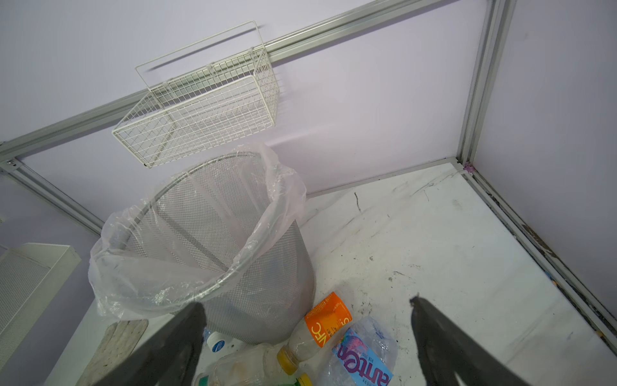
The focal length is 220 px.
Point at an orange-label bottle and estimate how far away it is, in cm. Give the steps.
Location: (328, 317)
Edges: (311, 334), (343, 303)
Apparent size = √((343 − 311)² + (334 − 303)²) = 45 px
Physical size ≈ 7.5 cm
Distance from the camera = focal length × physical size / apparent size = 220 × 7.5 / 45 = 36.7 cm
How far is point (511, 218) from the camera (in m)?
0.49
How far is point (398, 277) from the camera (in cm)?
44.8
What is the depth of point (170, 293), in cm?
22.7
